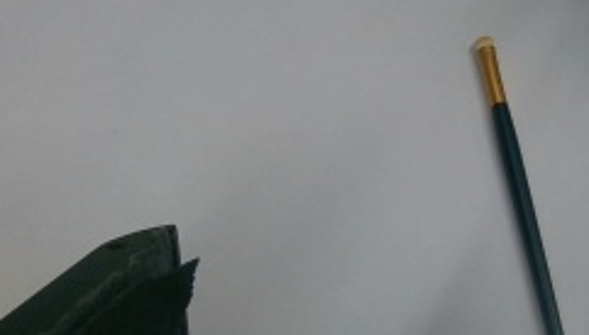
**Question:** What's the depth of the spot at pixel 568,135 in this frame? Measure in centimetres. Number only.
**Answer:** 21.7

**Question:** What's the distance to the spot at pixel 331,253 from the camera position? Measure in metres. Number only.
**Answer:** 0.197

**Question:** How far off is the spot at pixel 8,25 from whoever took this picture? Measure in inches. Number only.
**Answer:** 11.5

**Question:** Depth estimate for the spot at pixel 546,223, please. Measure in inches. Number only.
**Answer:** 7.6

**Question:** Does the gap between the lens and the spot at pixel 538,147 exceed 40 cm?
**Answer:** no

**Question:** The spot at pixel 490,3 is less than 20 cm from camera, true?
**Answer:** no

